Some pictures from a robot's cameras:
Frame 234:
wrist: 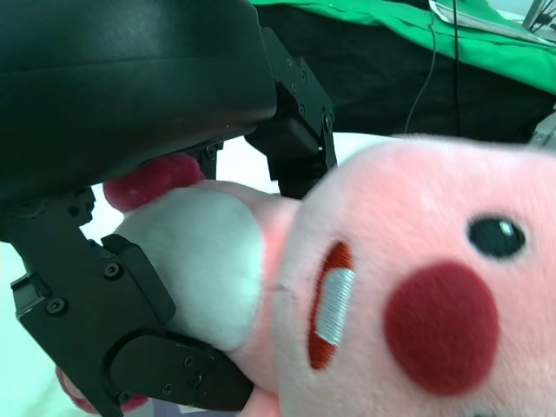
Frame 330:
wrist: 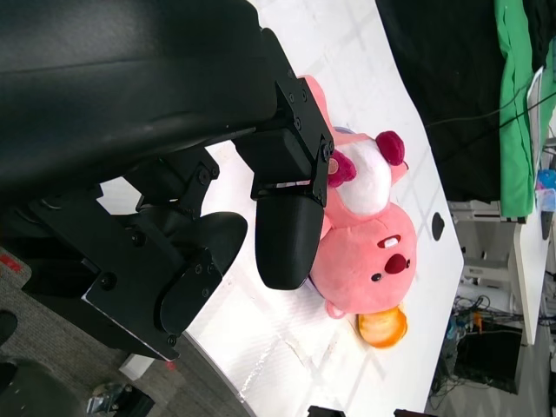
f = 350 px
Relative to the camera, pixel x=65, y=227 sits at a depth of 0.068 m.
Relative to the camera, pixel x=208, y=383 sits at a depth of 1.128 m.
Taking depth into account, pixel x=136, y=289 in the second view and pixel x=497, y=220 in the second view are 1.161 m apart.
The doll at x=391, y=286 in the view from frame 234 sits 0.065 m from the camera.
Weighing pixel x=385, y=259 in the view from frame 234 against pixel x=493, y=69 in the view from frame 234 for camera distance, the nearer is pixel x=385, y=259 in the view from frame 234.
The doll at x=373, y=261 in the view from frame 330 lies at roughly 0.310 m from the camera.
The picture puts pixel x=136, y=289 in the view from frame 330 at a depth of 0.082 m.
